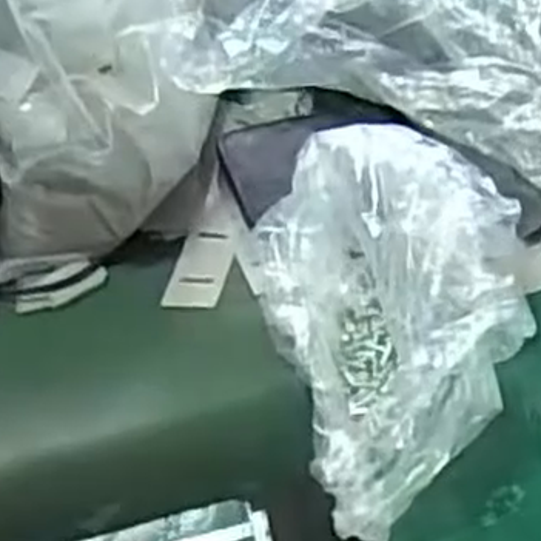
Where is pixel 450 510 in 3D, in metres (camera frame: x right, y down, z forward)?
(0.069, 0.091, 0.426)

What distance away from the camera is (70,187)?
50.1 cm

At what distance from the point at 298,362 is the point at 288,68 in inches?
5.88

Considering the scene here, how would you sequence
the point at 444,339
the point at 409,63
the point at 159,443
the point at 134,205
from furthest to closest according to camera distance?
the point at 409,63
the point at 134,205
the point at 159,443
the point at 444,339

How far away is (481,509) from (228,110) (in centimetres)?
27.2

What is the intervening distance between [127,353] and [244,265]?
67 millimetres

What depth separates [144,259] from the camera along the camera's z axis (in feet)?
1.71

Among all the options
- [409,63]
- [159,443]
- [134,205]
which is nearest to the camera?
[159,443]

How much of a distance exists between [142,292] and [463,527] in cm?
17.9

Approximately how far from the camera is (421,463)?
0.41 m

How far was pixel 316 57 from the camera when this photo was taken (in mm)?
542

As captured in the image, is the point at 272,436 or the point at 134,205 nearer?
the point at 272,436

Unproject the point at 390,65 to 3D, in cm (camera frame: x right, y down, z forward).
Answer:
(6.3, -10.8, 56.6)

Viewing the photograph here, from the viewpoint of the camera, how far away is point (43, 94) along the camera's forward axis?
49.0 centimetres

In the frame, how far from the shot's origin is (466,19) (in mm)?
611

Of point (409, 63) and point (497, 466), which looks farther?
point (409, 63)

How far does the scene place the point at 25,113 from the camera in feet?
1.62

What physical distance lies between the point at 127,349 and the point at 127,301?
0.080 feet

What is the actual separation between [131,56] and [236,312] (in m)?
0.13

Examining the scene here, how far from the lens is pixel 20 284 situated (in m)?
0.52

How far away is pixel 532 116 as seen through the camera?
1.830 ft

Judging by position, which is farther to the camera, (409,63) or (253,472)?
(409,63)

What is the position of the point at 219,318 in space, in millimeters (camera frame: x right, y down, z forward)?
(-22, 21, 496)
